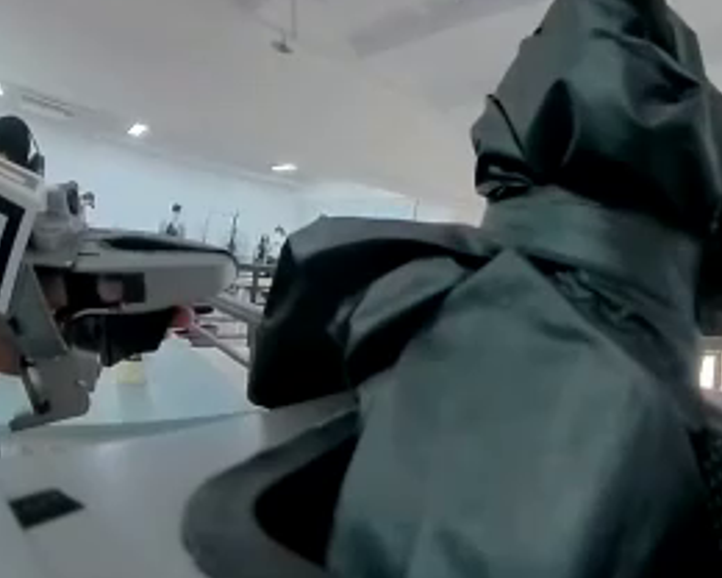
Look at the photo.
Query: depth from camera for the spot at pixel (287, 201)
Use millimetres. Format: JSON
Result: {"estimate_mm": 8001}
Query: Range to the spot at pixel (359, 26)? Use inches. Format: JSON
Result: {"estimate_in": 158.5}
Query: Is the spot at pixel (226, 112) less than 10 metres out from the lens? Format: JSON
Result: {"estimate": true}
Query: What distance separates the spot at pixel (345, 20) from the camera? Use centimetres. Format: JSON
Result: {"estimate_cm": 396.7}
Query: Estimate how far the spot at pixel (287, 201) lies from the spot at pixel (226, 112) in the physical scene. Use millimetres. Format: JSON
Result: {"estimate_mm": 2113}
